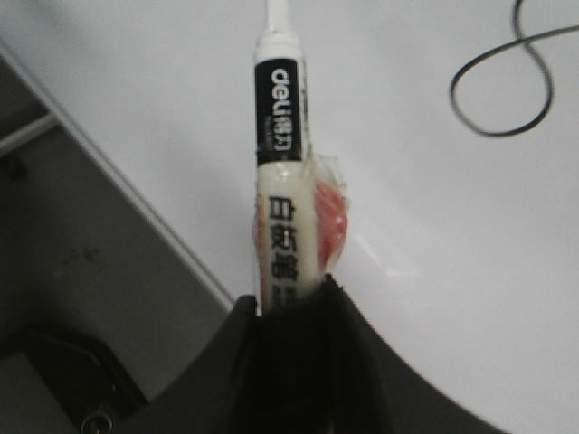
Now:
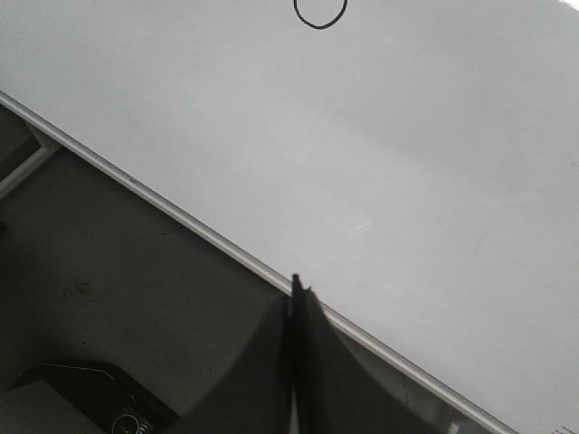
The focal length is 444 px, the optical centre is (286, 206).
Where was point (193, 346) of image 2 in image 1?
[189, 346]
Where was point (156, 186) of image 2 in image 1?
[184, 231]
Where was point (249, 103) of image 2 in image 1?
hidden
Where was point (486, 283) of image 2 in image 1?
out of view
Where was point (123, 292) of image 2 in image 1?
[131, 268]
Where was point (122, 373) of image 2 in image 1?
[109, 357]
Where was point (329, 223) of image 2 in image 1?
hidden
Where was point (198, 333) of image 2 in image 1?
[198, 333]
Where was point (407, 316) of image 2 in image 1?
out of view
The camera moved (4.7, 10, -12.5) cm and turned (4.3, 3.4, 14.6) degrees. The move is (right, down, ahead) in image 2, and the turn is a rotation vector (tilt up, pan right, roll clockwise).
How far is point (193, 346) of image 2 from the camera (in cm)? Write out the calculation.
In image 1: (189, 346)
Lens distortion: small
Without the rotation = (189, 346) rotated by (-4.3, -3.4, -14.6) degrees = (203, 410)
Disparity in y = 410 − 346 = 64 px
Pixels from centre = 410 − 206 = 204 px
Depth = (focal length × move down − pixels from centre × move ahead) ÷ disparity = (444 × 10 − 204 × (-12.5)) ÷ 64 = (4440 − (-2550)) ÷ 64 = 6990 ÷ 64 = 109.2 cm
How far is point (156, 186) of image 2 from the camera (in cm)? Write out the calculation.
In image 1: (184, 231)
Lens distortion: small
Without the rotation = (184, 231) rotated by (-4.3, -3.4, -14.6) degrees = (169, 294)
Disparity in y = 294 − 186 = 108 px
Pixels from centre = 294 − 206 = 88 px
Depth = (focal length × move down − pixels from centre × move ahead) ÷ disparity = (444 × 10 − 88 × (-12.5)) ÷ 108 = (4440 − (-1100)) ÷ 108 = 5540 ÷ 108 = 51.3 cm
